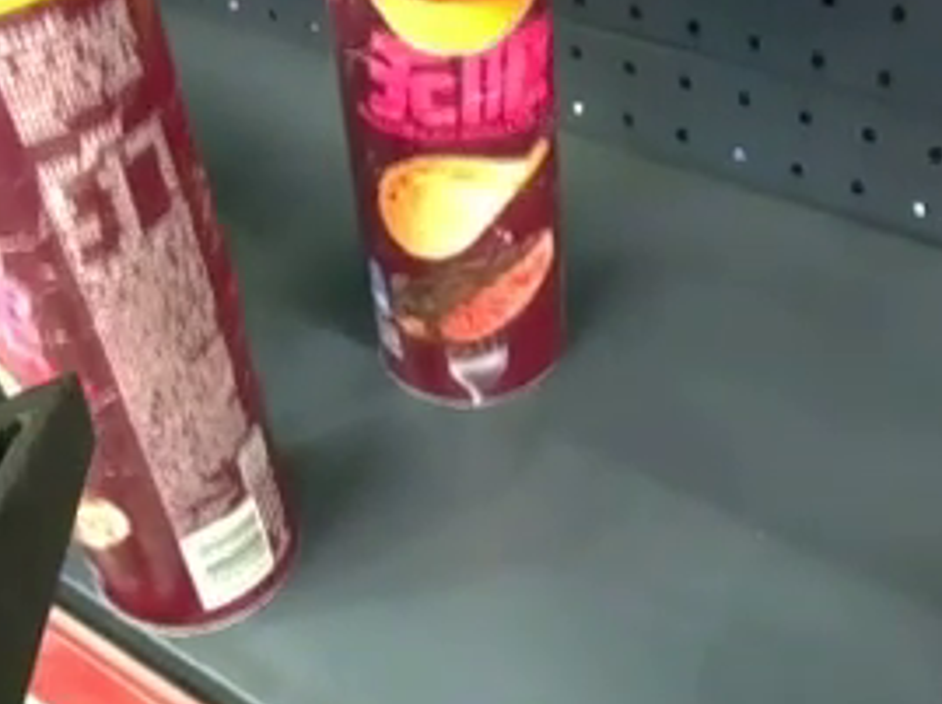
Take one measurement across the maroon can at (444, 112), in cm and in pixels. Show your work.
Actual size ≈ 5.8 cm
Opposite edges: (348, 117), (554, 108)
Size in the image = √((554 − 348)² + (117 − 108)²) = 206 px
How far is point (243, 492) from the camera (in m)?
0.309
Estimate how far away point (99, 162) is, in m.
0.216
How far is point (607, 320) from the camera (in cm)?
41.4
